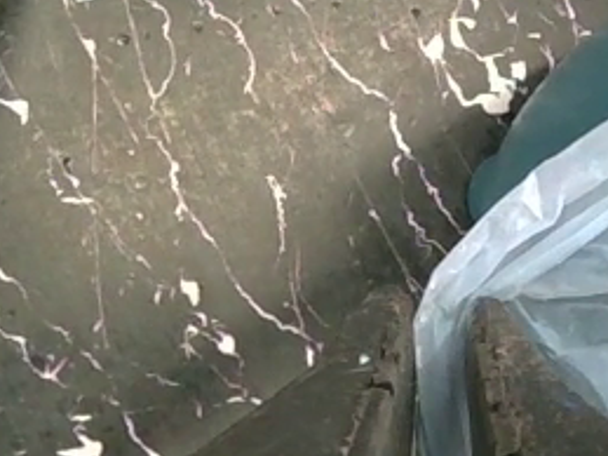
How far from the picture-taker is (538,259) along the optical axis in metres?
0.139

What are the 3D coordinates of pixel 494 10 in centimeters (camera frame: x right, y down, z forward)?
(7.3, -8.3, 38.0)

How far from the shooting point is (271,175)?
0.364m

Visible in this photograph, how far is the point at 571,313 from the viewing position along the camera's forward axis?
0.481ft

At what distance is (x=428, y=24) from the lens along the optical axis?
37.5 centimetres

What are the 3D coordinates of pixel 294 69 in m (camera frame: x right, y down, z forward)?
(-0.002, -0.057, 0.367)

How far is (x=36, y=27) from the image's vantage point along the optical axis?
0.353 m

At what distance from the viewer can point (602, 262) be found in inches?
5.65

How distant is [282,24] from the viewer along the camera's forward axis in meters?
0.366

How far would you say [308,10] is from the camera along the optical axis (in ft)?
1.208

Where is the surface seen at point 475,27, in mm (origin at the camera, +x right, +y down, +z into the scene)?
(66, -76, 378)

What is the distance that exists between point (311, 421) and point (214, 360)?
0.266 m

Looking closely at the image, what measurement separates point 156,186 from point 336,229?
64mm

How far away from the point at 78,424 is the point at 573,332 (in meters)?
0.239

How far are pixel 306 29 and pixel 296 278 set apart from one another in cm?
8.9

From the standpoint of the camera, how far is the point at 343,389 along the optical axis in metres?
0.105
